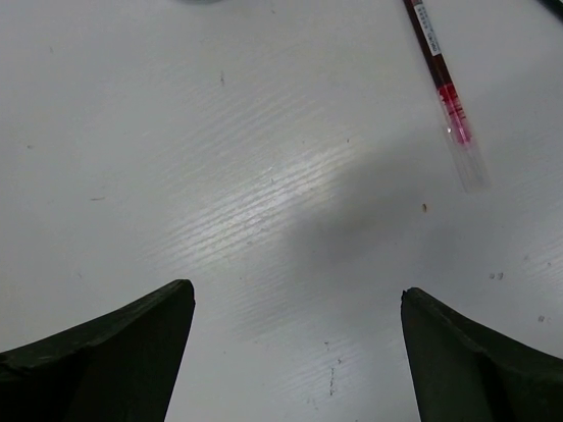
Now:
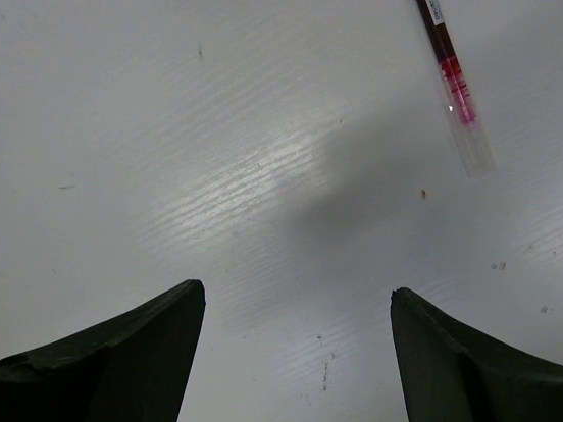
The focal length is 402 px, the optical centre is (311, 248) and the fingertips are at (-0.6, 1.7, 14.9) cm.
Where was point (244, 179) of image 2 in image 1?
[259, 193]
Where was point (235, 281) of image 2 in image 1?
[248, 288]
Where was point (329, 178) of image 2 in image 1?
[338, 192]
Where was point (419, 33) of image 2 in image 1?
[419, 63]
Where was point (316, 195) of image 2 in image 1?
[325, 207]
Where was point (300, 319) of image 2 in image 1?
[308, 325]
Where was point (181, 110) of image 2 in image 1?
[203, 130]
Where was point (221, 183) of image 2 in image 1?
[238, 197]
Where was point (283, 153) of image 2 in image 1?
[295, 169]
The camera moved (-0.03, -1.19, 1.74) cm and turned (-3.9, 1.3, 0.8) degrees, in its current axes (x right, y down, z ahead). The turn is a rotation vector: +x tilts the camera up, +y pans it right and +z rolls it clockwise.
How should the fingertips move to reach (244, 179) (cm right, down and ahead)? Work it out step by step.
Match in image 1: (259, 193)
Lens distortion: small
With the camera's turn undone = (259, 193) rotated by (3.9, -1.3, -0.8) degrees = (248, 165)
Shift in y = 165 - 179 = -14 px
Pixels from centre = 165 - 248 = -83 px
Depth = (focal length * move down - pixels from centre * move ahead) / shift = (402 * (-1.19) - (-83) * 1.74) / (-14) = (-478.38 - (-144.42)) / (-14) = -333.96 / (-14) = 23.9 cm
Right of the camera = (x - centre x) * depth / focal length = (244 - 311) * 23.9 / 402 = -4.0 cm
Down from the camera = (y - centre y) * depth / focal length = (179 - 248) * 23.9 / 402 = -4.1 cm
From the fingertips = (right, down, depth) - fingertips = (-4.0, -4.1, 23.9) - (-0.6, 1.7, 14.9) = (-3.4, -5.8, 9.0) cm
If I closed now, would that point be between the fingertips? no
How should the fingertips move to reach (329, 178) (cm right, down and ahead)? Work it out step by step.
Match in image 1: (338, 192)
Lens distortion: small, but the point shifts too little to triangulate reliably
Depth ≈ 23.3 cm
Right of the camera = (x - centre x) * depth / focal length = (329 - 311) * 23.3 / 402 = 1.0 cm
Down from the camera = (y - centre y) * depth / focal length = (178 - 248) * 23.3 / 402 = -4.1 cm
From the fingertips = (right, down, depth) - fingertips = (1.0, -4.1, 23.3) - (-0.6, 1.7, 14.9) = (1.6, -5.8, 8.4) cm
If I closed now, would that point be between the fingertips? no
